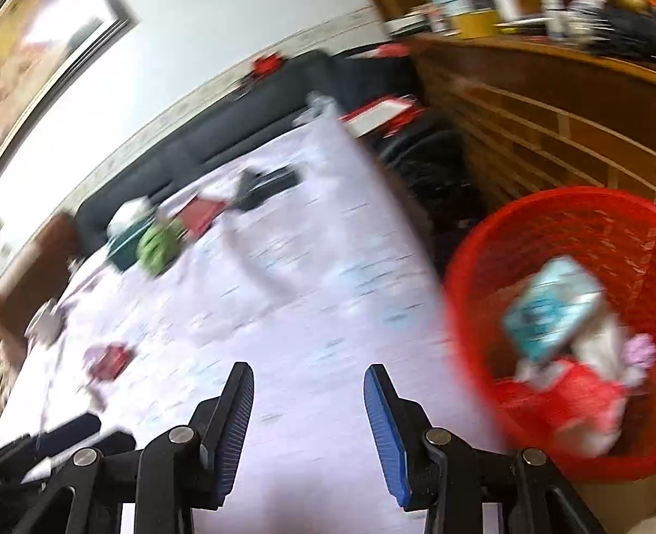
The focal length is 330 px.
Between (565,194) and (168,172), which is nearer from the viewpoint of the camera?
(565,194)

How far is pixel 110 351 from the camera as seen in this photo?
13.42 inches

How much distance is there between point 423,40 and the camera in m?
0.79

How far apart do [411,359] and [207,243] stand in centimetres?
37.8

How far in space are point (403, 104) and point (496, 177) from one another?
480mm

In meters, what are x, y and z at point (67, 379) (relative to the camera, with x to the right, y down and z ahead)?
(-0.422, 0.179, 0.395)

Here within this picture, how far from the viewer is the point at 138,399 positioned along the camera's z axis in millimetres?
295

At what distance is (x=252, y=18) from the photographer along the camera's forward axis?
4.314 ft

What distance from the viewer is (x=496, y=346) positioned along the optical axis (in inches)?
8.64

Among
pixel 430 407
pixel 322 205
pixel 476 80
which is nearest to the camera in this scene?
pixel 430 407

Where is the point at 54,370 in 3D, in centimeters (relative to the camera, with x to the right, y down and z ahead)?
(-49.6, 18.2, 43.0)

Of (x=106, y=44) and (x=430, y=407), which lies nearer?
(x=430, y=407)

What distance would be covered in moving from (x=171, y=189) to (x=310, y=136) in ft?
3.93

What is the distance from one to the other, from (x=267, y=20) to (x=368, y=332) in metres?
1.74

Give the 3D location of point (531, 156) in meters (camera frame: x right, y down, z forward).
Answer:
(0.420, -0.230, 0.563)

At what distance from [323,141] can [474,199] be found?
595mm

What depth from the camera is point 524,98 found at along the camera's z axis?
48.0 cm

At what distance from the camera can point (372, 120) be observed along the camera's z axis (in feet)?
3.55

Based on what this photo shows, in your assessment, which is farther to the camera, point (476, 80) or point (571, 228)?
point (476, 80)

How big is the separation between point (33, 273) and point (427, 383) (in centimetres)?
211.4

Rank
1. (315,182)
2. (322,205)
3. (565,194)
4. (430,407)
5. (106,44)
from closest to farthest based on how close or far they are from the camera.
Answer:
(430,407) < (565,194) < (322,205) < (315,182) < (106,44)

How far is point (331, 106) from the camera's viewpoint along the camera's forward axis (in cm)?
125.9

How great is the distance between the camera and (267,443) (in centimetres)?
20.6
